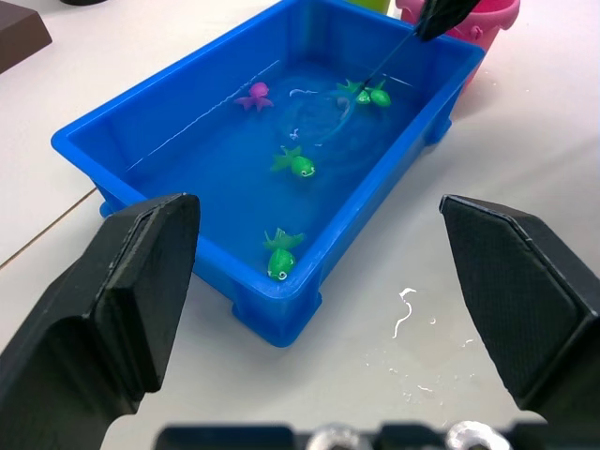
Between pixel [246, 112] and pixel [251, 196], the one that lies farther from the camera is pixel [246, 112].
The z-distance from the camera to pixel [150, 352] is 66 millimeters.
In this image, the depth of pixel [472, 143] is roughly 319 millimeters.
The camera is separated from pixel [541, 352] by 63 millimeters.
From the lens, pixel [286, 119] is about 317 millimeters away.
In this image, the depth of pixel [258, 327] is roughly 212 millimeters.
